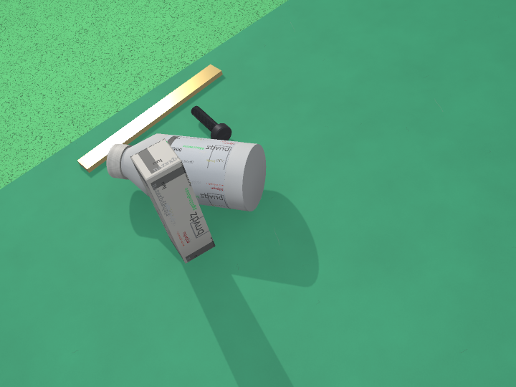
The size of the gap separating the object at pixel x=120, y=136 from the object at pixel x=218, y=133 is 2.7 cm.
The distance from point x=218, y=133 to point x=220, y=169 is 8.5 cm.
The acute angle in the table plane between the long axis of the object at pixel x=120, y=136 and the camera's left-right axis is 43 deg.
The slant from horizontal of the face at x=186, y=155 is 15 deg.
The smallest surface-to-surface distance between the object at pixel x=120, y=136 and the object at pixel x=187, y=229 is 12.4 cm.
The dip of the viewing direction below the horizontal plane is 49 deg.
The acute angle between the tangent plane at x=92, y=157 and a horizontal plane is 0 deg.
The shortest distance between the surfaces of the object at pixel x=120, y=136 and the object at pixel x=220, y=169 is 3.5 cm.
